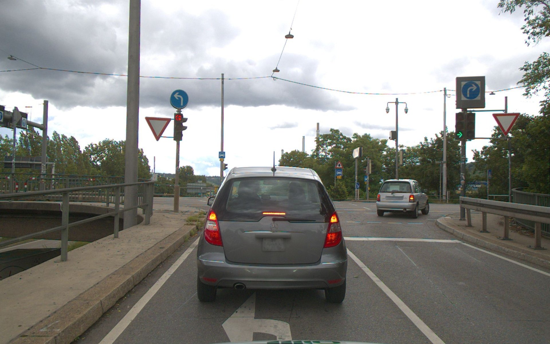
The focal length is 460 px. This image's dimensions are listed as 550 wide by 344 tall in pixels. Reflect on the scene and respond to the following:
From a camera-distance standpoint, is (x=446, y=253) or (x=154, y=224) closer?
(x=446, y=253)

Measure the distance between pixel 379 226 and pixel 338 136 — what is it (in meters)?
61.8

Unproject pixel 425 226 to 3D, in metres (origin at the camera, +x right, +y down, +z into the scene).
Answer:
(4.57, 1.71, 14.43)

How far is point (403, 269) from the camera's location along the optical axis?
7.57 m

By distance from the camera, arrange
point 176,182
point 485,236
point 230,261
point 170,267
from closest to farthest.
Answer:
point 230,261 → point 170,267 → point 485,236 → point 176,182

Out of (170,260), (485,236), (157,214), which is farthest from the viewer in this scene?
(157,214)

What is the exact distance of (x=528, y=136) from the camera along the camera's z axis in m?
16.8

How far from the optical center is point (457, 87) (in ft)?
50.7

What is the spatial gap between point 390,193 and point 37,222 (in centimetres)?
1361

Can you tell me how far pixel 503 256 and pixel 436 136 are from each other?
4444cm

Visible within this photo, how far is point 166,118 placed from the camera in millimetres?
15331

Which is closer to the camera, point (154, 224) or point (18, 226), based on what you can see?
point (154, 224)

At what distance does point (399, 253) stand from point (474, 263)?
140 centimetres

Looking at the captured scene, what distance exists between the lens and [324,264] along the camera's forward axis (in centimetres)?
505

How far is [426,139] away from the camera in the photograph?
170ft

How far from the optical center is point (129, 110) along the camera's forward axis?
11472mm

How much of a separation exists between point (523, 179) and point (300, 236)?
49.4 ft

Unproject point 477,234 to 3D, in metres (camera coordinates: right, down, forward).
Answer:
(4.87, 1.52, 11.38)

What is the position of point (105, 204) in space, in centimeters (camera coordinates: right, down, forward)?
(-623, 122, 1657)

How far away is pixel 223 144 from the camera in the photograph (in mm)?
46234

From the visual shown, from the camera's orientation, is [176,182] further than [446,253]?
Yes

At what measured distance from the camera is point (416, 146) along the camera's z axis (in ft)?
196

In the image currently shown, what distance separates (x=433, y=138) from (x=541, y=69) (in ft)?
105
